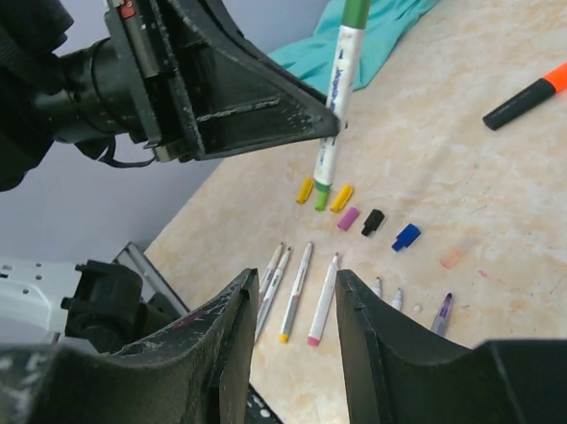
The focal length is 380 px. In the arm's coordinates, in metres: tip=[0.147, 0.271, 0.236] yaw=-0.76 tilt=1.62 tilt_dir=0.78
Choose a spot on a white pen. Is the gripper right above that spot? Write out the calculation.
White pen: at (323, 306)
Spot straight below the gripper: (447, 422)
Gap right in the picture ≈ -0.099 m
Gap up in the picture ≈ 0.128 m
Picture right, in the arm's axes = (cos(yaw), sin(yaw)) = (cos(-0.76), sin(-0.76)) = (0.725, -0.689)
Picture up, in the arm's axes = (-sin(yaw), cos(yaw)) = (0.689, 0.725)
Move = gap right * picture right + gap up * picture up = -0.099 * (0.725, -0.689) + 0.128 * (0.689, 0.725) = (0.016, 0.161) m
Target = tip + move = (0.147, 0.271) + (0.016, 0.161) = (0.163, 0.432) m
Length of the move = sqrt(0.016^2 + 0.161^2) = 0.162 m
Lined up (within 0.02 m)? 0.162 >= 0.02, so no
